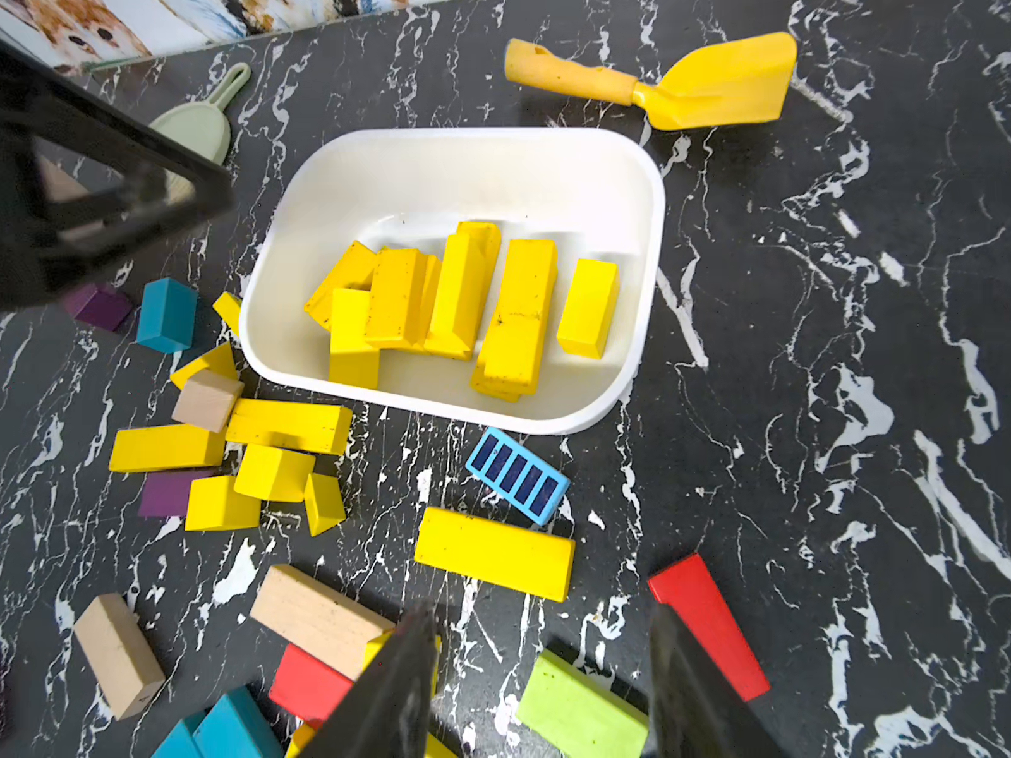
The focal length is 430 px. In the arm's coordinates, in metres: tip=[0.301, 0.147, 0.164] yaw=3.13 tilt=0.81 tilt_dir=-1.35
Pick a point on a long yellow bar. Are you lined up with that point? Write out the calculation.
Long yellow bar: at (499, 554)
Spot straight below the gripper: (608, 574)
Error right in the picture ≈ -0.059 m
Error up in the picture ≈ 0.009 m
Picture right, in the arm's axes = (cos(yaw), sin(yaw)) = (cos(3.13), sin(3.13)) = (-1.000, 0.012)
Picture up, in the arm's axes = (-sin(yaw), cos(yaw)) = (-0.012, -1.000)
Move = error right * picture right + error up * picture up = -0.059 * (-1.000, 0.012) + 0.009 * (-0.012, -1.000) = (0.059, -0.010) m
Goal = tip + move = (0.301, 0.147) + (0.059, -0.010) = (0.360, 0.137) m
Distance to move = sqrt(0.059^2 + (-0.010)^2) = 0.060 m
Lined up (within 0.02 m)? 0.060 >= 0.02, so no
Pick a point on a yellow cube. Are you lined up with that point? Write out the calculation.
Yellow cube: at (272, 477)
Spot straight below the gripper: (608, 574)
Error right in the picture ≈ -0.205 m
Error up in the picture ≈ 0.049 m
Picture right, in the arm's axes = (cos(yaw), sin(yaw)) = (cos(3.13), sin(3.13)) = (-1.000, 0.012)
Picture up, in the arm's axes = (-sin(yaw), cos(yaw)) = (-0.012, -1.000)
Move = error right * picture right + error up * picture up = -0.205 * (-1.000, 0.012) + 0.049 * (-0.012, -1.000) = (0.204, -0.051) m
Goal = tip + move = (0.301, 0.147) + (0.204, -0.051) = (0.505, 0.096) m
Distance to move = sqrt(0.204^2 + (-0.051)^2) = 0.210 m
Lined up (within 0.02 m)? 0.210 >= 0.02, so no
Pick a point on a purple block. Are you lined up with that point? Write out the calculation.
Purple block: at (166, 485)
Spot straight below the gripper: (608, 574)
Error right in the picture ≈ -0.310 m
Error up in the picture ≈ 0.046 m
Picture right, in the arm's axes = (cos(yaw), sin(yaw)) = (cos(3.13), sin(3.13)) = (-1.000, 0.012)
Picture up, in the arm's axes = (-sin(yaw), cos(yaw)) = (-0.012, -1.000)
Move = error right * picture right + error up * picture up = -0.310 * (-1.000, 0.012) + 0.046 * (-0.012, -1.000) = (0.309, -0.050) m
Goal = tip + move = (0.301, 0.147) + (0.309, -0.050) = (0.610, 0.097) m
Distance to move = sqrt(0.309^2 + (-0.050)^2) = 0.313 m
Lined up (within 0.02 m)? 0.313 >= 0.02, so no
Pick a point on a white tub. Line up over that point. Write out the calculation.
White tub: at (390, 187)
Spot straight below the gripper: (608, 574)
Error right in the picture ≈ -0.145 m
Error up in the picture ≈ 0.240 m
Picture right, in the arm's axes = (cos(yaw), sin(yaw)) = (cos(3.13), sin(3.13)) = (-1.000, 0.012)
Picture up, in the arm's axes = (-sin(yaw), cos(yaw)) = (-0.012, -1.000)
Move = error right * picture right + error up * picture up = -0.145 * (-1.000, 0.012) + 0.240 * (-0.012, -1.000) = (0.142, -0.242) m
Goal = tip + move = (0.301, 0.147) + (0.142, -0.242) = (0.443, -0.095) m
Distance to move = sqrt(0.142^2 + (-0.242)^2) = 0.281 m
Lined up to begin with (within 0.02 m)? 0.281 >= 0.02, so no
